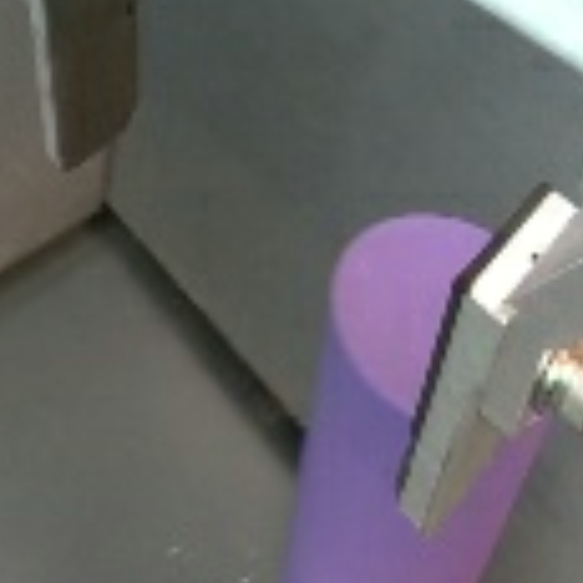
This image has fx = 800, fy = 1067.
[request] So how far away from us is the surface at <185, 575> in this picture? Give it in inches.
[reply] 9.5
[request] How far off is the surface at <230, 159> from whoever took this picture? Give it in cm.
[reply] 30.0
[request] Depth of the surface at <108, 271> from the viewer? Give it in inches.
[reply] 12.3
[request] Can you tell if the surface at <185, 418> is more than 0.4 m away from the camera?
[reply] no
